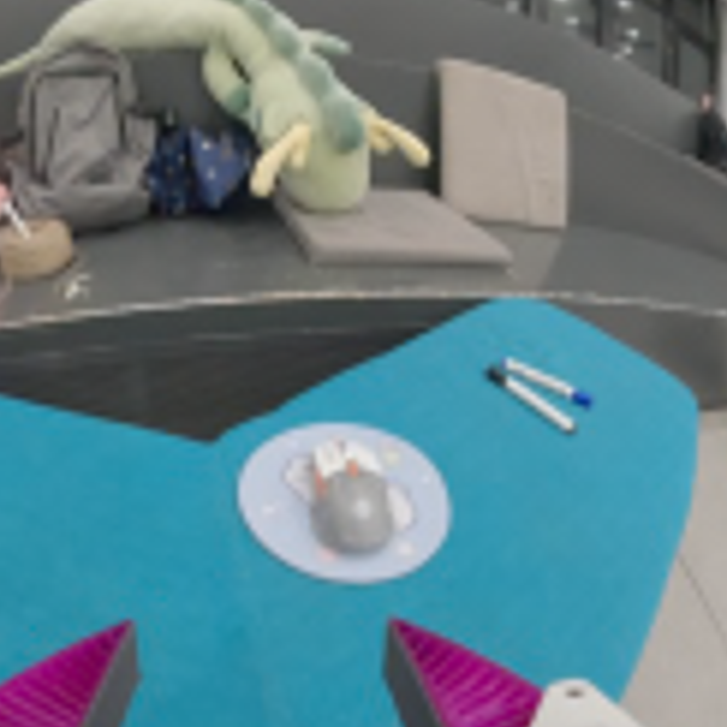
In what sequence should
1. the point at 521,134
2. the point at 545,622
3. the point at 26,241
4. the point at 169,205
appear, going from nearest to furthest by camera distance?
1. the point at 545,622
2. the point at 26,241
3. the point at 169,205
4. the point at 521,134

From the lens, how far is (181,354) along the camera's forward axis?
806 millimetres

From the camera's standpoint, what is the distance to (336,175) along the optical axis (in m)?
1.038

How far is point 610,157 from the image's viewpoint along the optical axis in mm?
1630

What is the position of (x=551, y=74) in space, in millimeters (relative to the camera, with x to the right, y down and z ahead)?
(818, -1187, 1773)

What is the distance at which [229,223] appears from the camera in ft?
3.656

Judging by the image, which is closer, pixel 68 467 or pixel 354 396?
pixel 68 467

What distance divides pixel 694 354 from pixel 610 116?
4.197 feet

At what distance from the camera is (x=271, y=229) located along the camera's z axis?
3.630 ft

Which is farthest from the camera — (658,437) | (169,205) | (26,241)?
(169,205)

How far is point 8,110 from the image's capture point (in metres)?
0.914

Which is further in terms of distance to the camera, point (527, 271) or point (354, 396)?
point (527, 271)

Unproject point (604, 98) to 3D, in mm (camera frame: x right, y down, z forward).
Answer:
(1148, -1219, 1929)

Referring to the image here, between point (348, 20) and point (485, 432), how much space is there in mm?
1425

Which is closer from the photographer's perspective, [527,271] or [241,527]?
[241,527]

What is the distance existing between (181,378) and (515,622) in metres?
0.645

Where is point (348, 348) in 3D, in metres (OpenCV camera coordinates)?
(-0.025, -0.027, 0.921)

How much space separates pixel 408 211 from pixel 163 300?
0.687 m

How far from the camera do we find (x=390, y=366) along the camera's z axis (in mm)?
697

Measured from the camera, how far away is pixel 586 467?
582mm

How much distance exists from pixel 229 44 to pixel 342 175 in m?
0.417

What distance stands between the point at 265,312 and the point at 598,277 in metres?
0.880

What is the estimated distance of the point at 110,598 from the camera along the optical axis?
0.341 m
